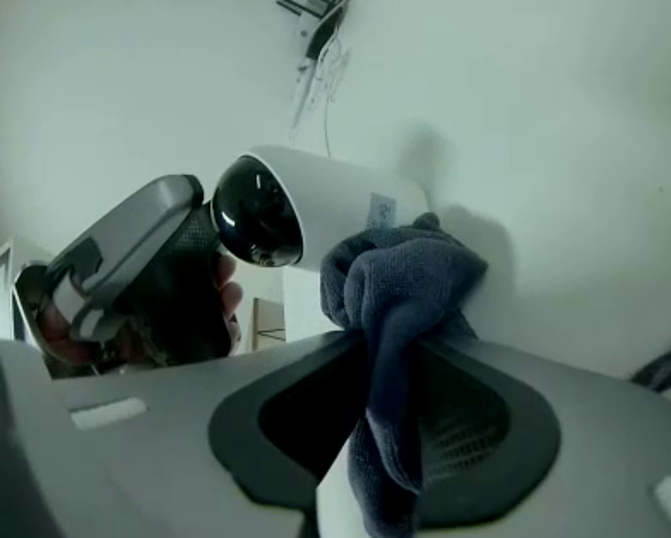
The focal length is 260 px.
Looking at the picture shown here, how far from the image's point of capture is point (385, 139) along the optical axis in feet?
0.603

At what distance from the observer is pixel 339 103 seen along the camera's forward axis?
0.336 meters

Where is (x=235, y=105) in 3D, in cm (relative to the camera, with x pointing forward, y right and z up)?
(85.2, -40.6, 58.7)

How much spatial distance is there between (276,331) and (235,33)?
1.597 meters

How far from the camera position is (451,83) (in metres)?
0.112

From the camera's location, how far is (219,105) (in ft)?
2.769

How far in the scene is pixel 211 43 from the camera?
678 mm

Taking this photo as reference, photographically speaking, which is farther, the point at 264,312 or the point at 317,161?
the point at 264,312

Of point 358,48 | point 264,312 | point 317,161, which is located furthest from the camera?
point 264,312

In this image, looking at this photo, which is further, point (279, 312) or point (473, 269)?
point (279, 312)

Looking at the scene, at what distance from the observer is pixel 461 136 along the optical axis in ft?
0.339

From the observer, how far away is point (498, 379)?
0.066m

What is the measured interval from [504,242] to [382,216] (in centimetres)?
6.3

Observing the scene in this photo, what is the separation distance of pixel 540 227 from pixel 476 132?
56mm

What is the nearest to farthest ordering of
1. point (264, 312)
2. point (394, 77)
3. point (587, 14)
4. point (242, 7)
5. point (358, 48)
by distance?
point (587, 14)
point (394, 77)
point (358, 48)
point (242, 7)
point (264, 312)

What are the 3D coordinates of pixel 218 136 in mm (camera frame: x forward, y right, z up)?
(928, -485, 494)

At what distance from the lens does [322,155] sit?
14.70 inches

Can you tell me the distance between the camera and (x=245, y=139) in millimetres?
954

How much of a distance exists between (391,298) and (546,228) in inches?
2.49

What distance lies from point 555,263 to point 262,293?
5.291 ft

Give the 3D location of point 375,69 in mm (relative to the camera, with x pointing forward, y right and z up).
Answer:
(227, 36, 215)

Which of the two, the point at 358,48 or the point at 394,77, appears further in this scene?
the point at 358,48

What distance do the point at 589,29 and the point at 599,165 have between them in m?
0.054
